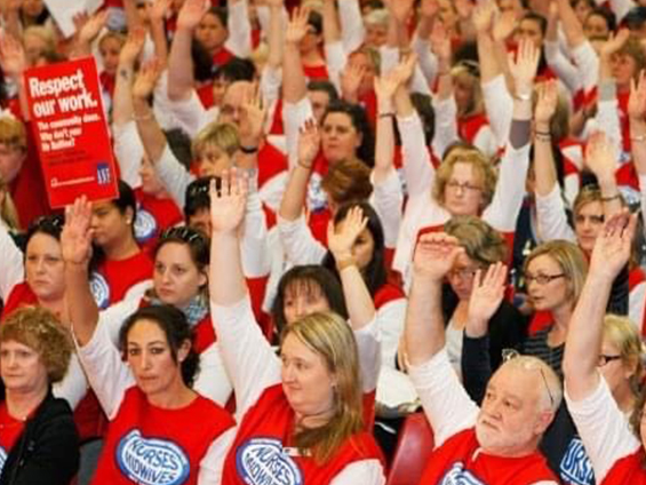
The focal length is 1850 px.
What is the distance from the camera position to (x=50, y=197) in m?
6.03

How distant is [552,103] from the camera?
6.37m

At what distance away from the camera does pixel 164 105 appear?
8542 millimetres

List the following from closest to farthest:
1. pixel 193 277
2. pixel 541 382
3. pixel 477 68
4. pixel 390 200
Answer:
1. pixel 541 382
2. pixel 193 277
3. pixel 390 200
4. pixel 477 68

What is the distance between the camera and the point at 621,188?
23.4 ft

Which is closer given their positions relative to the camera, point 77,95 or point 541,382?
point 541,382

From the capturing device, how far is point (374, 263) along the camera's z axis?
6.06 meters

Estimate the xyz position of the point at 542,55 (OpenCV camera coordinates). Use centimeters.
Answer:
(118, -101, 989)

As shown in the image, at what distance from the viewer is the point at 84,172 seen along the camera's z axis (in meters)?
6.05

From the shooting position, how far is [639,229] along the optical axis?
7.11 meters

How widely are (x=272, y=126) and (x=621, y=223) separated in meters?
4.22

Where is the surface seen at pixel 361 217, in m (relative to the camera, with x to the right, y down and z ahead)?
(0.12, -0.07, 5.58)

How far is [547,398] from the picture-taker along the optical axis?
14.9ft

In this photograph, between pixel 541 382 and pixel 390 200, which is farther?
pixel 390 200

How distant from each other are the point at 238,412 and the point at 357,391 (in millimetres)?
460

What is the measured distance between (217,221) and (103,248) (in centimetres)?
134

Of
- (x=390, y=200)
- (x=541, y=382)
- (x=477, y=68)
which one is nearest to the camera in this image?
(x=541, y=382)

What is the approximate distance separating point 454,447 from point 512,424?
23cm

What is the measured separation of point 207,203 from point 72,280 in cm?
110

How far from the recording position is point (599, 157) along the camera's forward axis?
19.0 feet

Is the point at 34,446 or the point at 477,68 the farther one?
the point at 477,68

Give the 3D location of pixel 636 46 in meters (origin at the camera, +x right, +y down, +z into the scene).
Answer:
(1.45, -0.91, 8.49)

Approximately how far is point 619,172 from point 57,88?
2.45 meters
